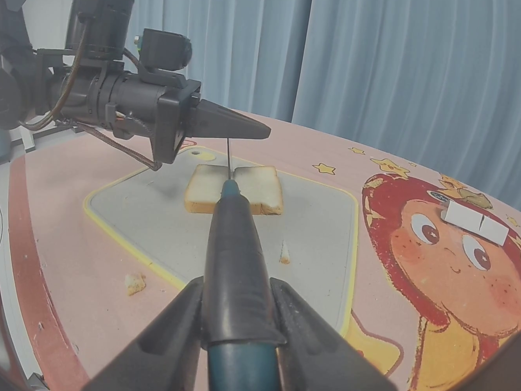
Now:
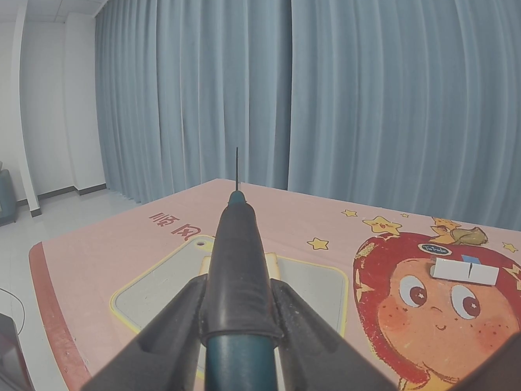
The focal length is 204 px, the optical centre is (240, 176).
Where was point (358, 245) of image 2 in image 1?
[366, 177]
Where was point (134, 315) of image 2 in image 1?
[109, 214]
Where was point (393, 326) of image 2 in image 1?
[408, 257]
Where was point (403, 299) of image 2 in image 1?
[416, 234]
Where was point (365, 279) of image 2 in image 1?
[375, 207]
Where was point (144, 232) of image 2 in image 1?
[135, 143]
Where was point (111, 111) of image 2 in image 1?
hidden
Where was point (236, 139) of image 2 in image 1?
[242, 76]
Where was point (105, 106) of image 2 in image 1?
hidden
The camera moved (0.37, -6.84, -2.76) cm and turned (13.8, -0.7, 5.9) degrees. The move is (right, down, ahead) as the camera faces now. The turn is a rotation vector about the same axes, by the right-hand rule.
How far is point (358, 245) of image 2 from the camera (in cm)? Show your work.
In image 1: (366, 177)
Lens distortion: too large to triangulate
Depth ≈ 31.1 cm
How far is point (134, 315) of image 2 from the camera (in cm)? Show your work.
In image 1: (109, 214)
Lens distortion: too large to triangulate
Depth ≈ 18.6 cm
